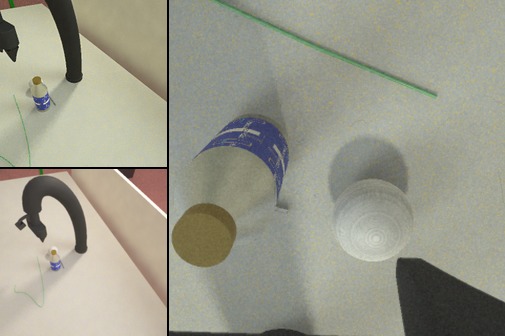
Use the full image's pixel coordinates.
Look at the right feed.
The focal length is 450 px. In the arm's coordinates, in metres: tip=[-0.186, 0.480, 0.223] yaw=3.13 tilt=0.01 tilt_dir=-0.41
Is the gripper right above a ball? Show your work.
Ball: at (373, 219)
Going straight down, the gripper lands at: (313, 97)
Error right in the image ≈ 0.049 m
Error up in the image ≈ -0.078 m
Image right, in the arm's axes = (cos(yaw), sin(yaw)) = (cos(3.13), sin(3.13)) = (-1.000, 0.012)
Image up, in the arm's axes = (-sin(yaw), cos(yaw)) = (-0.012, -1.000)
Move = error right × image right + error up × image up = 0.049 × (-1.000, 0.012) + (-0.078) × (-0.012, -1.000) = (-0.048, 0.079) m
Goal = tip + move = (-0.186, 0.480) + (-0.048, 0.079) = (-0.234, 0.559) m
Distance to move = √((-0.048)² + 0.079²) = 0.092 m
Lined up (within 0.02 m)? 0.092 ≥ 0.02, so no
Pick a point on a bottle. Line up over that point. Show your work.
Bottle: at (230, 189)
Going straight down, the gripper lands at: (313, 97)
Error right in the image ≈ -0.040 m
Error up in the image ≈ -0.029 m
Image right, in the arm's axes = (cos(yaw), sin(yaw)) = (cos(3.13), sin(3.13)) = (-1.000, 0.012)
Image up, in the arm's axes = (-sin(yaw), cos(yaw)) = (-0.012, -1.000)
Move = error right × image right + error up × image up = -0.040 × (-1.000, 0.012) + (-0.029) × (-0.012, -1.000) = (0.040, 0.029) m
Goal = tip + move = (-0.186, 0.480) + (0.040, 0.029) = (-0.146, 0.509) m
Distance to move = √(0.040² + 0.029²) = 0.049 m
Lined up to begin with (within 0.02 m)? 0.049 ≥ 0.02, so no
